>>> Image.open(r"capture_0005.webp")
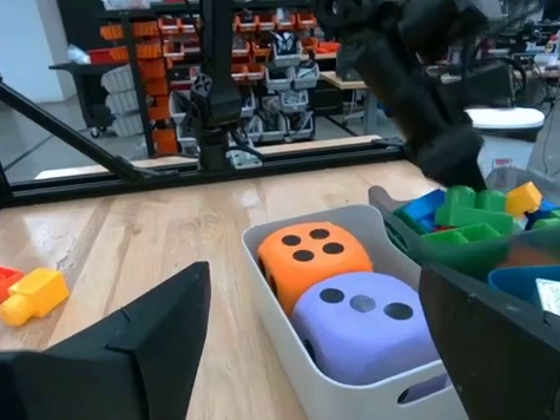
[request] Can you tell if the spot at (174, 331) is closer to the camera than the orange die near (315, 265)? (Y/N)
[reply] Y
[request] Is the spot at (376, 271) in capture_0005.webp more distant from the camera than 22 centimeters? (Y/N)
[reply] Y
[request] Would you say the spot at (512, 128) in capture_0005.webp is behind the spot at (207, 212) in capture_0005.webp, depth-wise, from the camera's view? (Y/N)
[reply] Y
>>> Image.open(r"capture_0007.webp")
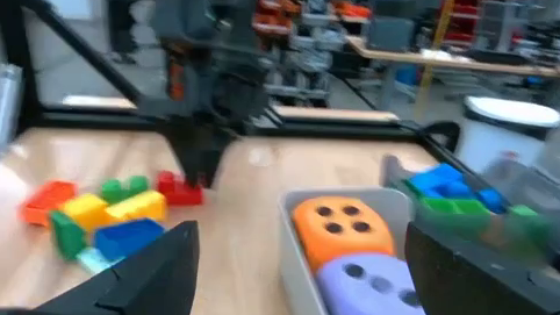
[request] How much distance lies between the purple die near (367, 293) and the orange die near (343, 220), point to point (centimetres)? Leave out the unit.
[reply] 8.8
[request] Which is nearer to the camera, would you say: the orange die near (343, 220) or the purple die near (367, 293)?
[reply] purple die
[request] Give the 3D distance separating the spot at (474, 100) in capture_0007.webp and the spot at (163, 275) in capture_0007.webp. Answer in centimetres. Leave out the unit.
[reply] 231.7
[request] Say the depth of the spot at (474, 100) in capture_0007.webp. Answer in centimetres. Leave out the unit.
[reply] 209.1
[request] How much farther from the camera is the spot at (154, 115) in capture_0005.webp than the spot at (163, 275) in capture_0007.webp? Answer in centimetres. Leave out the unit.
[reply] 256.8
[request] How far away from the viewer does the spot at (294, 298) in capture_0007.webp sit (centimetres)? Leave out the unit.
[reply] 32.6
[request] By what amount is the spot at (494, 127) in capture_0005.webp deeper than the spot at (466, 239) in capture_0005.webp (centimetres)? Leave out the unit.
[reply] 156.6
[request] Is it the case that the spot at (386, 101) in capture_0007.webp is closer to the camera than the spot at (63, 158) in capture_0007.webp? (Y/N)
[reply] N
